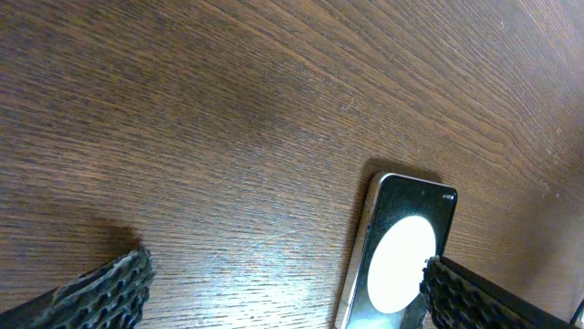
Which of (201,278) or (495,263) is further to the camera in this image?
(495,263)

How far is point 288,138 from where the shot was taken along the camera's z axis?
0.122 metres

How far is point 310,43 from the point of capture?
0.120 m

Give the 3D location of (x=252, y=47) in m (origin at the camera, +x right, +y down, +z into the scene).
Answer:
(-0.015, -0.043, 0.108)

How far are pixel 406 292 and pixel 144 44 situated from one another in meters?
0.176

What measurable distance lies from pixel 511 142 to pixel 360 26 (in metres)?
0.174

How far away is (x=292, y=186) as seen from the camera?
12.6cm

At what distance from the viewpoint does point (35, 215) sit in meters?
0.083

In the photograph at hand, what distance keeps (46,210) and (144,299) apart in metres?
0.039

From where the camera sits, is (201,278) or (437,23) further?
(437,23)

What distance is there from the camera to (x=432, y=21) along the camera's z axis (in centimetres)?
15.7

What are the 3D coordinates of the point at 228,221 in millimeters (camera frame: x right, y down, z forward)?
(-25, 22, 114)

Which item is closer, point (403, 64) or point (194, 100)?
point (194, 100)

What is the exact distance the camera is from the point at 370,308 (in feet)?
0.513

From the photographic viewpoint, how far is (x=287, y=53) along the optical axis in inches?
4.56

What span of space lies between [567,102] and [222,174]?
1.093 feet

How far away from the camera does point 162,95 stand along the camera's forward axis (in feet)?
0.311

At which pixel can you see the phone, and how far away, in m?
[399, 256], 0.161 m
